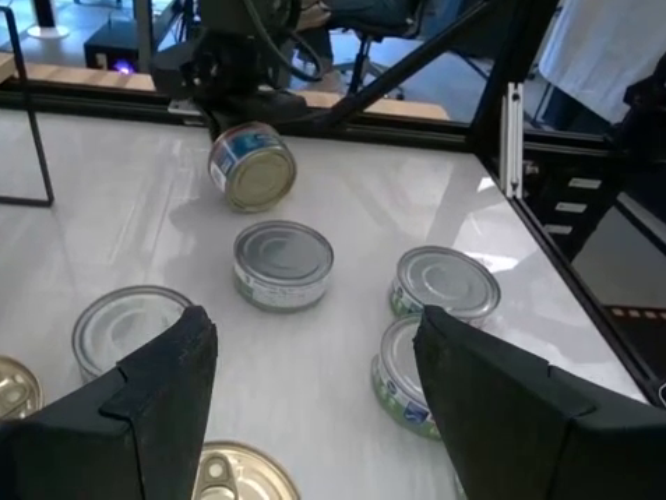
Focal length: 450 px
With the gripper opened to 3.3 centimeters, will the blue-labelled tin fit between the fingers? Yes or no?
=> no
How far away does the blue-labelled tin sit from the point where this was shot?
=> approx. 43.4 centimeters
